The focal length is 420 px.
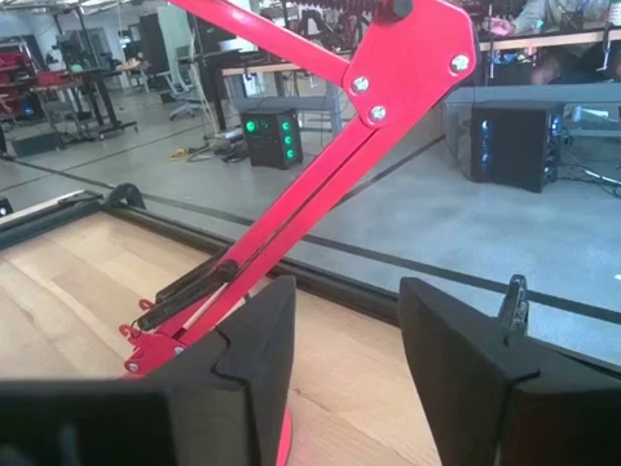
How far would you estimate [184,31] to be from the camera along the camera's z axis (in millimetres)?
4476

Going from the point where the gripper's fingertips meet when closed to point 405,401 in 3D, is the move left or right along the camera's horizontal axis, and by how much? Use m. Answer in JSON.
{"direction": "right", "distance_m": 0.055}

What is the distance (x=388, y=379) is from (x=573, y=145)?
11.125ft

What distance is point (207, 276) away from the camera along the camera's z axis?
0.243 m

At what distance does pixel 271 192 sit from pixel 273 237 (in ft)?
9.776

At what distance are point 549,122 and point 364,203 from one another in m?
1.275

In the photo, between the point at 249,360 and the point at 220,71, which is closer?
the point at 249,360

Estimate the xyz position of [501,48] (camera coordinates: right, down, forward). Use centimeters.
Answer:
(139.7, -135.0, 304.3)

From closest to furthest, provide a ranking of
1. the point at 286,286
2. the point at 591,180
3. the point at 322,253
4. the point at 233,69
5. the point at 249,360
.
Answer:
the point at 249,360
the point at 286,286
the point at 322,253
the point at 591,180
the point at 233,69

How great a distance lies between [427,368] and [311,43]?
0.502 ft

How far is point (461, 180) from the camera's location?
3.100 m

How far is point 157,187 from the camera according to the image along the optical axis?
3.700m

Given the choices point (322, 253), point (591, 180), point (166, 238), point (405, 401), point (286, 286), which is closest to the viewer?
point (286, 286)

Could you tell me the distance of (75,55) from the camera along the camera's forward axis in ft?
14.884

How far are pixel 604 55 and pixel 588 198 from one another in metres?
0.965

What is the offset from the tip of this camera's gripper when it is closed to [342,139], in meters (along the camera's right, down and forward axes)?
(0.004, -0.063, 0.088)

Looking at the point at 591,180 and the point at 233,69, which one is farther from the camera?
the point at 233,69

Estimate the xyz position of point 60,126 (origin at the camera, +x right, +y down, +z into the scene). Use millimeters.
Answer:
(-2886, -1230, 4820)

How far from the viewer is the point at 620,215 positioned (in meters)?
2.341

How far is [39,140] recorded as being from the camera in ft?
15.488

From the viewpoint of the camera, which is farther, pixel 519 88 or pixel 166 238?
pixel 519 88

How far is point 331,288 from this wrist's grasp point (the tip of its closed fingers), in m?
0.317

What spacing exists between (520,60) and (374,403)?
341.7 centimetres

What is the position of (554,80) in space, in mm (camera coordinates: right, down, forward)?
(1740, -1085, 2959)

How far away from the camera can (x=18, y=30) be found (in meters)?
4.361

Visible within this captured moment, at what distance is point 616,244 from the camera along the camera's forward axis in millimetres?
2077

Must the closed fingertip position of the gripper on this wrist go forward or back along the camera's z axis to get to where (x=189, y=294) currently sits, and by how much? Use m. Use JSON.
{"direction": "forward", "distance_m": 0.139}
